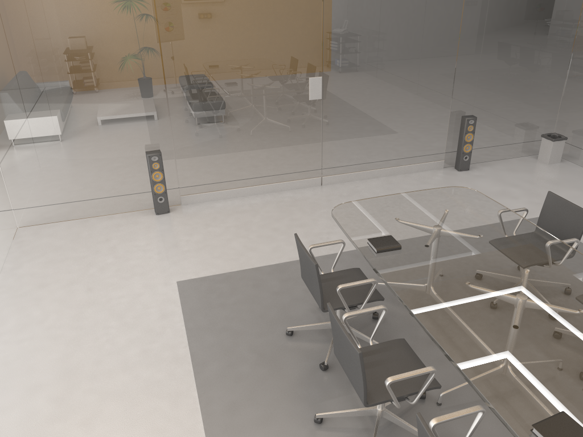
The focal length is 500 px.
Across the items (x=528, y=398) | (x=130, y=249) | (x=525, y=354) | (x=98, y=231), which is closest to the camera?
(x=528, y=398)

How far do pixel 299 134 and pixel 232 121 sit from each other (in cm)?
81

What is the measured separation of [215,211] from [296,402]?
290cm

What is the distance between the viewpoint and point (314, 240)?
197 inches

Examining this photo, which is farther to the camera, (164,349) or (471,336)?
(164,349)

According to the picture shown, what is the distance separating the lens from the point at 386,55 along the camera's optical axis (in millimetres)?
5751

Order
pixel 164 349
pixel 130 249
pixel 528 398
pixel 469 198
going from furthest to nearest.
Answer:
pixel 130 249
pixel 469 198
pixel 164 349
pixel 528 398

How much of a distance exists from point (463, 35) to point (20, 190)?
17.1 feet

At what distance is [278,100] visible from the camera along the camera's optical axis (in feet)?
18.4

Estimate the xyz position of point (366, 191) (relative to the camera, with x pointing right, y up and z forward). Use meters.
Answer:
(0.90, 0.32, 6.05)

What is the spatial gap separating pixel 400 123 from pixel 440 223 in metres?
2.74

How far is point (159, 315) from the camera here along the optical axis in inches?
157

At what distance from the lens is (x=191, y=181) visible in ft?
18.7

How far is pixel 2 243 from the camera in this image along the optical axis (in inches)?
188

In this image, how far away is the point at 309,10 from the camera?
17.3ft

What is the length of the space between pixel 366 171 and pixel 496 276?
3.37 meters

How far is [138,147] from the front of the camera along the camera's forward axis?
5380 millimetres

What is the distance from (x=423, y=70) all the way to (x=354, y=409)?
4.32m

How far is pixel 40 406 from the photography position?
3.18 metres

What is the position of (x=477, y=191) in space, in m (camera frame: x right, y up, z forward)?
(1.56, 0.23, 4.23)

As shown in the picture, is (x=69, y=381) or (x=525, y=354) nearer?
(x=525, y=354)

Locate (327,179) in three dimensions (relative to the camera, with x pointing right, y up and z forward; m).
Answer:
(0.44, 0.48, 6.21)

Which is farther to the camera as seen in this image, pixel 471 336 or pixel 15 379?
pixel 15 379
